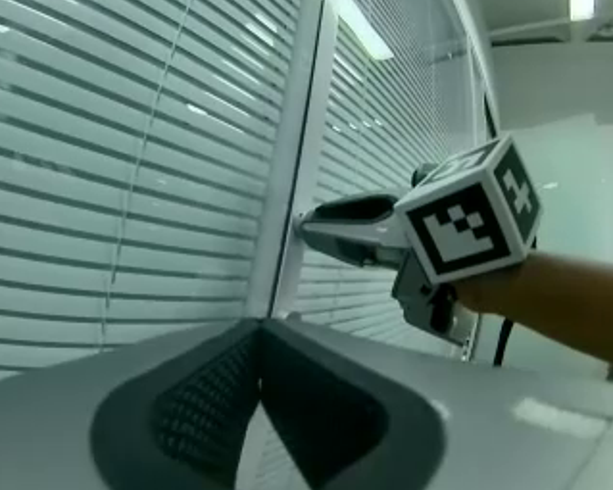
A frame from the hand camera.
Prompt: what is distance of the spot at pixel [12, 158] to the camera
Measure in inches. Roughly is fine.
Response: 5 in

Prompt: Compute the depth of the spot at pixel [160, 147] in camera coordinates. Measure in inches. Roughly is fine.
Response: 9 in

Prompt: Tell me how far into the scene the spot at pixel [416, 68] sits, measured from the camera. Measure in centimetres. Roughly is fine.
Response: 63 cm

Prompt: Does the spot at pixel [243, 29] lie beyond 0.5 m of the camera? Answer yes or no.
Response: no

